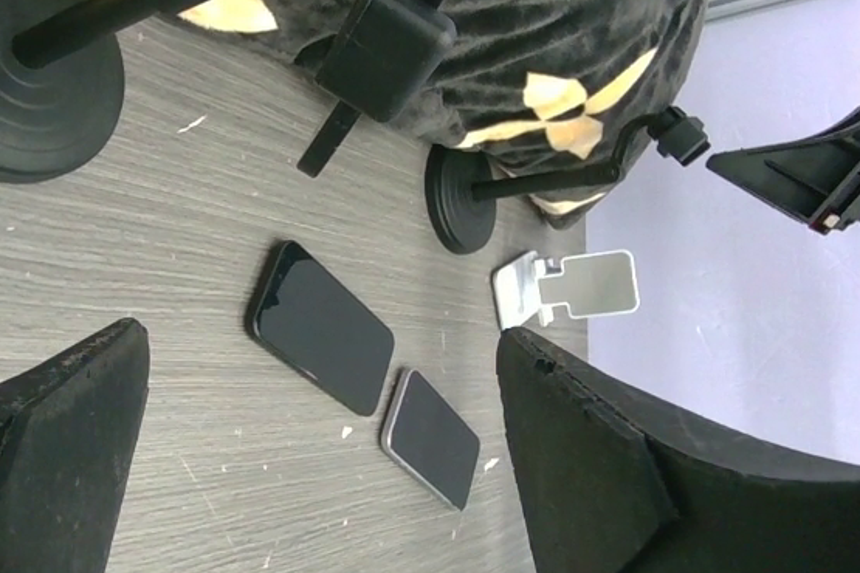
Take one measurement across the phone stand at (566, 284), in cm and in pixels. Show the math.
Physical span ~ 13.6 cm
Endpoints: (495, 294), (635, 275)
Span in the image = sqrt((635 - 495)**2 + (294 - 275)**2) = 141 px
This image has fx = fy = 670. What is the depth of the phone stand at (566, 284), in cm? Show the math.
Depth = focal length * physical span / span in the image = 670 * 13.6 / 141 = 64.6 cm
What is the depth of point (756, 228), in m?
0.817
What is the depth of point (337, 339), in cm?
47.2
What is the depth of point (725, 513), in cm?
6.2
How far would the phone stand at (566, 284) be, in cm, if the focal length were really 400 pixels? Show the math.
Depth = focal length * physical span / span in the image = 400 * 13.6 / 141 = 38.6 cm
